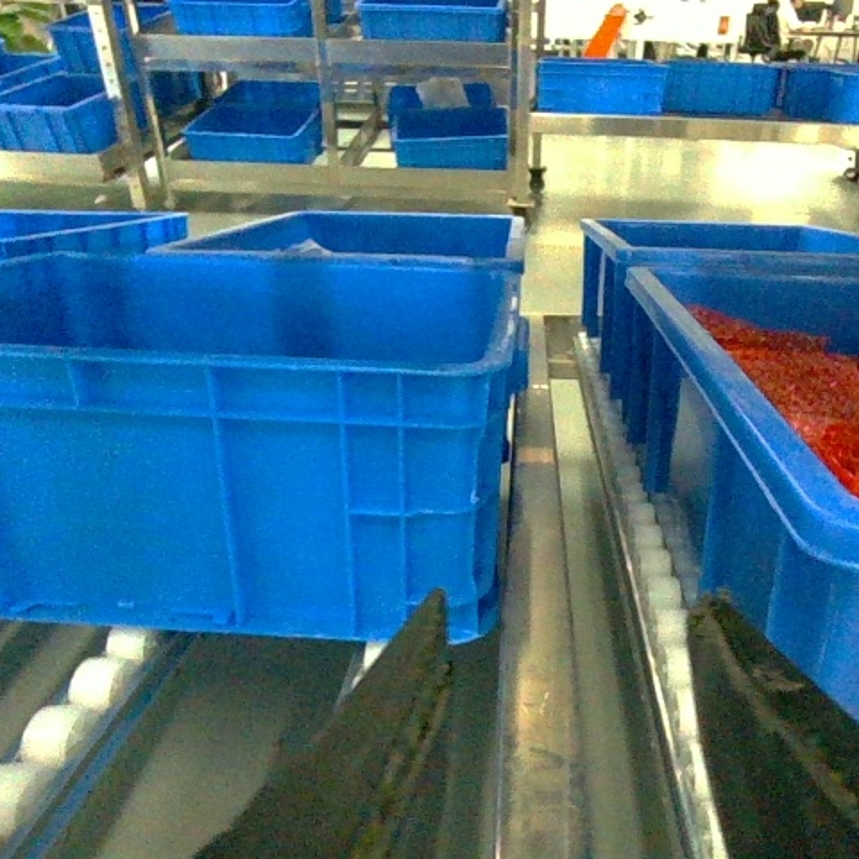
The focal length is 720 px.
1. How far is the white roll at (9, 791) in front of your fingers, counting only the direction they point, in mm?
118 mm.
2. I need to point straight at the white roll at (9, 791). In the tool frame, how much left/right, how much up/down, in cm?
Left by 22.9 cm and down by 22.3 cm.
